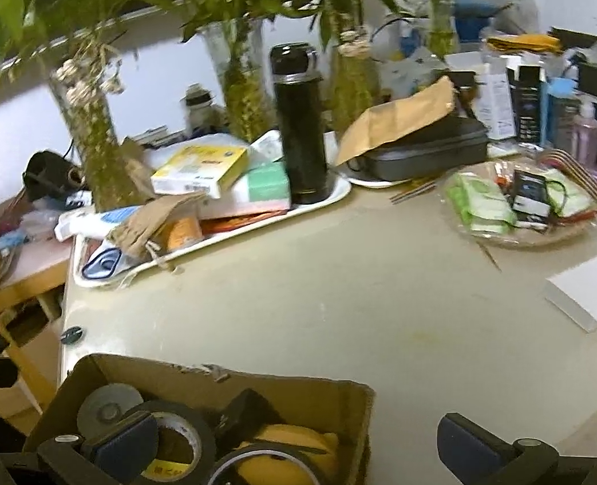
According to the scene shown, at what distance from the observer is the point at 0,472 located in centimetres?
5.8

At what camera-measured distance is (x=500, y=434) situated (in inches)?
11.23

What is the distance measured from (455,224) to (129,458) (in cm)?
52.8

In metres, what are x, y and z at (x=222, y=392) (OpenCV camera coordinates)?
(-0.055, 0.107, 0.293)

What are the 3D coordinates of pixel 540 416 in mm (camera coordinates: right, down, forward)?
(201, 136, 291)

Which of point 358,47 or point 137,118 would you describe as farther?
point 137,118

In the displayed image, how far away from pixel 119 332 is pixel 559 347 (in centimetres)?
47.5

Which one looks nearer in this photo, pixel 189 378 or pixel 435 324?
pixel 189 378

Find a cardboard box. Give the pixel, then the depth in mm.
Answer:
(350, 401), 262 mm

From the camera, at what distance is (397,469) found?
0.910ft

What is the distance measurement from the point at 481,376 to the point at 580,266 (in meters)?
0.196

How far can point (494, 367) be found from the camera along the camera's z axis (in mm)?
344

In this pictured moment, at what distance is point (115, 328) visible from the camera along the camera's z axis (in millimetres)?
469

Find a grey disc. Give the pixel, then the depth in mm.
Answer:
[107, 406], 291 mm

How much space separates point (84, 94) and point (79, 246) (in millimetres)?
315

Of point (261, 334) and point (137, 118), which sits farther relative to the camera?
point (137, 118)

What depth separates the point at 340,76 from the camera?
0.778 m

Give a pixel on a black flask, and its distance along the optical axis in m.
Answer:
[300,127], 0.600 m

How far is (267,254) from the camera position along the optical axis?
1.811 ft

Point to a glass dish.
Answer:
(517, 201)

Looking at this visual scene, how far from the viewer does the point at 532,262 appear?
461 millimetres
